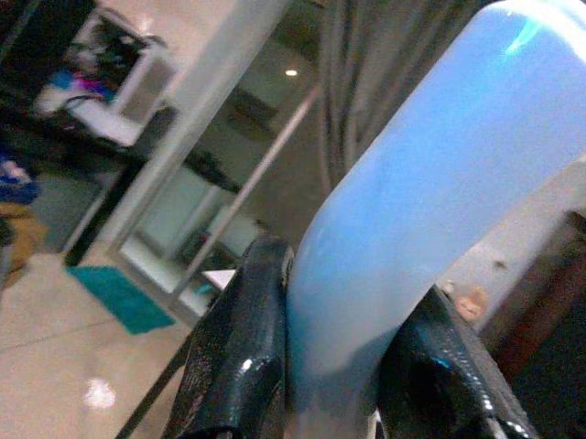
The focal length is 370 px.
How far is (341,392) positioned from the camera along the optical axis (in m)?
0.069

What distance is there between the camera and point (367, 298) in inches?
2.40

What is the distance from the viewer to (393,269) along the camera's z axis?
59 millimetres

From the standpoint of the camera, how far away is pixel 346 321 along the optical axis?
63 millimetres

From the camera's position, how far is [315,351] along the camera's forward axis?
0.067 m

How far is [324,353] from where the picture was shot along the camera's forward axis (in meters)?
0.066

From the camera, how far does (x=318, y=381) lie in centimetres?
6.8

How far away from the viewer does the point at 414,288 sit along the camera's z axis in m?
0.061

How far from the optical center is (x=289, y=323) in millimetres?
69
